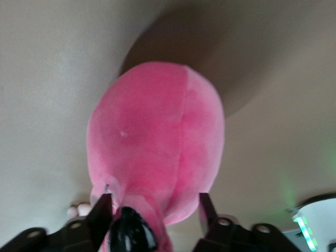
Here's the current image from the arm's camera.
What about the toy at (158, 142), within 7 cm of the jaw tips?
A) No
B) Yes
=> B) Yes
